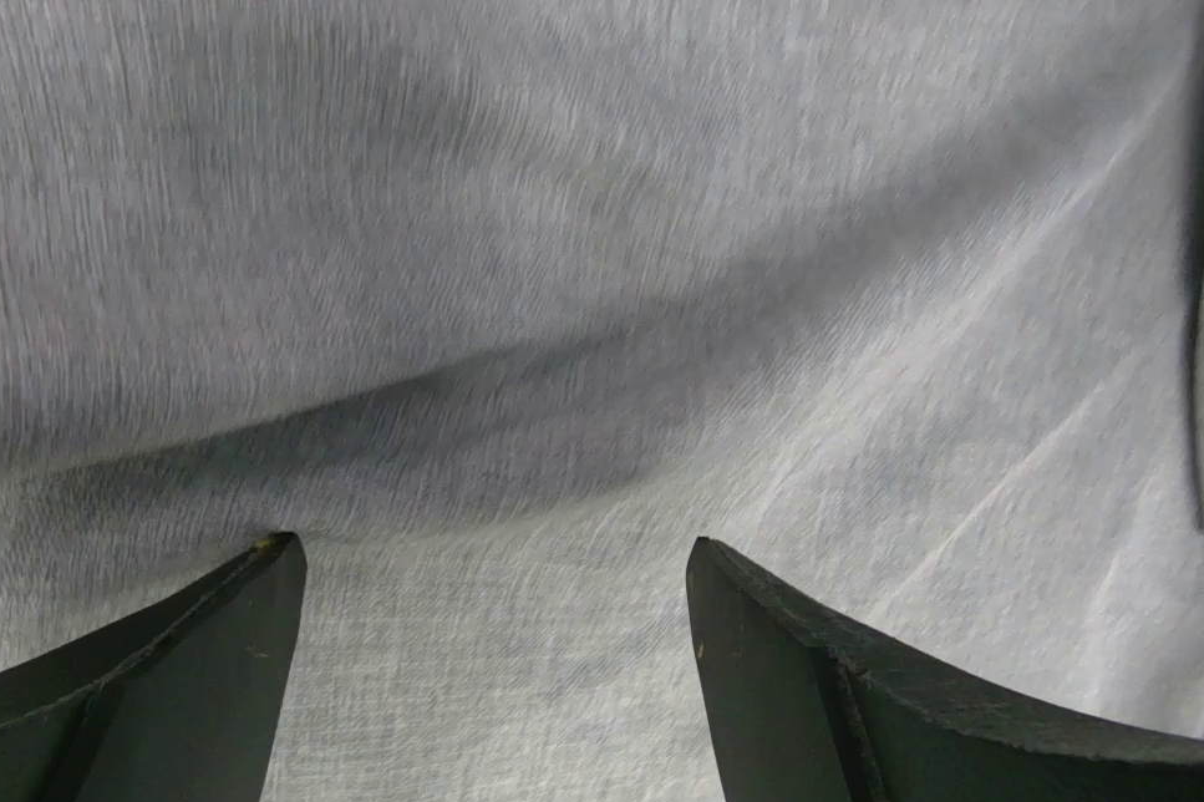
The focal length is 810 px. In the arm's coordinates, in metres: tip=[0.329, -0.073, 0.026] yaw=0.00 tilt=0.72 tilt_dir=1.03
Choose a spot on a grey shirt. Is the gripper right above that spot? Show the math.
Grey shirt: pixel (506, 290)
Going straight down, the gripper lands at: (454, 523)
Error right in the picture ≈ 0.010 m
Error up in the picture ≈ 0.047 m
Picture right, in the arm's axes = (cos(yaw), sin(yaw)) = (cos(0.00), sin(0.00)) = (1.000, 0.000)
Picture up, in the arm's axes = (-sin(yaw), cos(yaw)) = (0.000, 1.000)
Move = error right · picture right + error up · picture up = 0.010 · (1.000, 0.000) + 0.047 · (0.000, 1.000) = (0.010, 0.047) m
Target = tip + move = (0.329, -0.073) + (0.010, 0.047) = (0.339, -0.026) m
Distance to move = √(0.010² + 0.047²) = 0.048 m
Lined up (within 0.02 m)? 0.048 ≥ 0.02, so no
